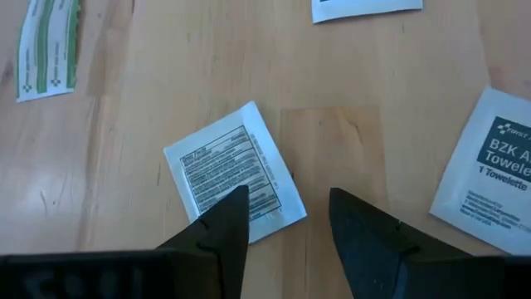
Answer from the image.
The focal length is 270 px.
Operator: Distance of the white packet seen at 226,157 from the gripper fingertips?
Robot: 3.6cm in a straight line.
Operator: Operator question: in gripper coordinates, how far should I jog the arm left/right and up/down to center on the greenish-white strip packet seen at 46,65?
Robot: It's 14.3cm left and 5.0cm up in the gripper's frame.
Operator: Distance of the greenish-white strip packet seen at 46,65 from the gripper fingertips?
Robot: 16.7cm in a straight line.
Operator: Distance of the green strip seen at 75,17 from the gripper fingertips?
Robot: 17.3cm in a straight line.
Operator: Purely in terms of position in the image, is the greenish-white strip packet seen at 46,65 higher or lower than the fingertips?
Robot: The greenish-white strip packet seen at 46,65 is higher in the image.
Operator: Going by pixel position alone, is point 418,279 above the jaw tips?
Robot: No.
